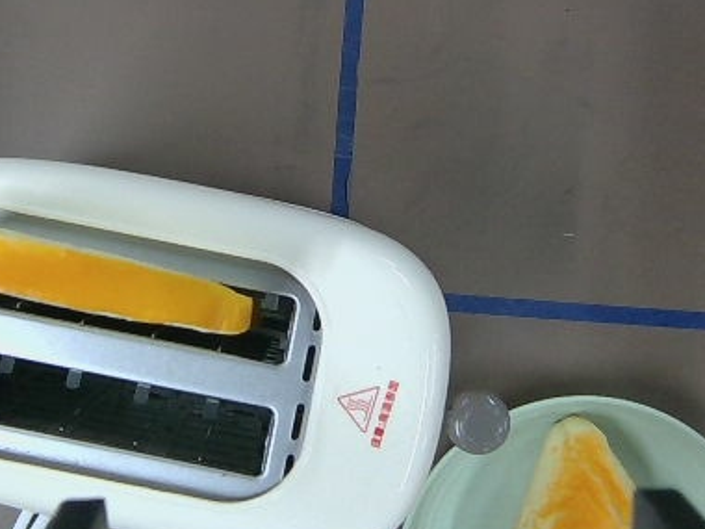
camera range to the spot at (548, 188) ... 48 centimeters
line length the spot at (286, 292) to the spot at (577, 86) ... 24 centimeters
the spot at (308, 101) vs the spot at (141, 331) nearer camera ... the spot at (141, 331)
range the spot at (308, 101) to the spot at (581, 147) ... 15 centimeters
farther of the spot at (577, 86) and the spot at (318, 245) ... the spot at (577, 86)
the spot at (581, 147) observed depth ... 47 centimeters
